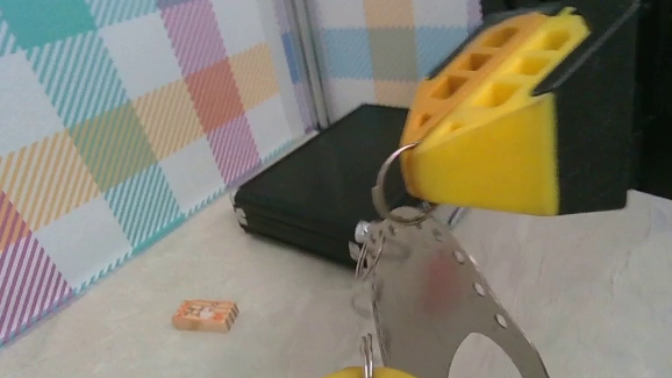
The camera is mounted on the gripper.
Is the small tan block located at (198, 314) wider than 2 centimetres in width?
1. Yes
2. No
1. Yes
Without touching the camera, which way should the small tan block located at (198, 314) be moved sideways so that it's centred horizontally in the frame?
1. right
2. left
1. right
